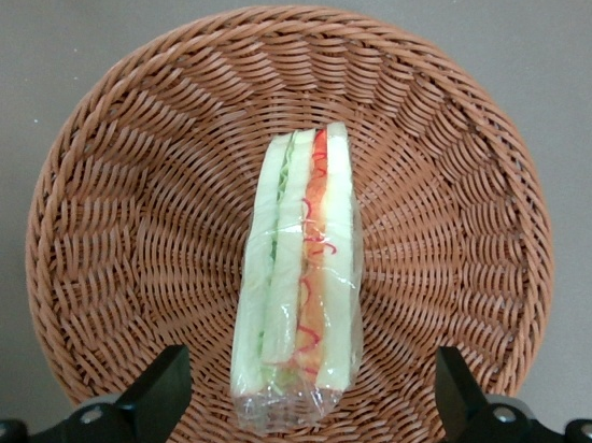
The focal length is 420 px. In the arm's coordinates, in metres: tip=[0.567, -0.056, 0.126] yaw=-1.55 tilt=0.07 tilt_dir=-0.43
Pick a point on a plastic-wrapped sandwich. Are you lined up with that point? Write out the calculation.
Plastic-wrapped sandwich: pixel (300, 298)
Going straight down, the gripper lands at: (316, 352)
Gap right in the image: about -0.007 m
Gap up in the image: about 0.018 m
Image right, in the arm's axes = (cos(yaw), sin(yaw)) = (cos(-1.55), sin(-1.55)) = (0.021, -1.000)
Image up, in the arm's axes = (-sin(yaw), cos(yaw)) = (1.000, 0.021)
Move = gap right * image right + gap up * image up = -0.007 * (0.021, -1.000) + 0.018 * (1.000, 0.021) = (0.018, 0.007) m
Goal = tip + move = (0.567, -0.056) + (0.018, 0.007) = (0.585, -0.049) m
Distance to move = sqrt(0.018^2 + 0.007^2) = 0.019 m
Lined up (within 0.02 m)? 0.019 < 0.02, so yes
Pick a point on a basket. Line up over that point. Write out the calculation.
Basket: pixel (452, 201)
Going straight down, the gripper lands at: (316, 352)
Gap right in the image: about 0.085 m
Gap up in the image: about 0.051 m
Image right, in the arm's axes = (cos(yaw), sin(yaw)) = (cos(-1.55), sin(-1.55)) = (0.021, -1.000)
Image up, in the arm's axes = (-sin(yaw), cos(yaw)) = (1.000, 0.021)
Move = gap right * image right + gap up * image up = 0.085 * (0.021, -1.000) + 0.051 * (1.000, 0.021) = (0.053, -0.084) m
Goal = tip + move = (0.567, -0.056) + (0.053, -0.084) = (0.620, -0.140) m
Distance to move = sqrt(0.053^2 + (-0.084)^2) = 0.099 m
Lined up already (within 0.02 m)? 0.099 >= 0.02, so no
